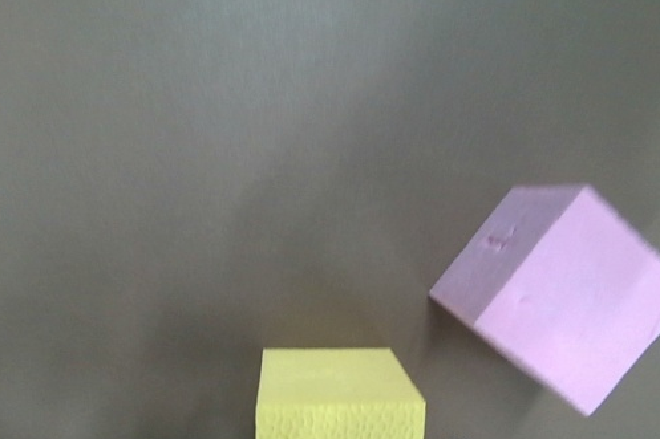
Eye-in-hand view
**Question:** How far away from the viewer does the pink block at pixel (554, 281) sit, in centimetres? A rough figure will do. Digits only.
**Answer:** 18

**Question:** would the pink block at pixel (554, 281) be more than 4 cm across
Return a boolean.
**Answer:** true

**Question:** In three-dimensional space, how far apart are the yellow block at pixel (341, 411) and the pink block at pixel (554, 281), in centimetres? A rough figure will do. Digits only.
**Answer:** 9

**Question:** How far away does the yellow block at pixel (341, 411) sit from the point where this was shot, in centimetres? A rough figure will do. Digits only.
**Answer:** 18

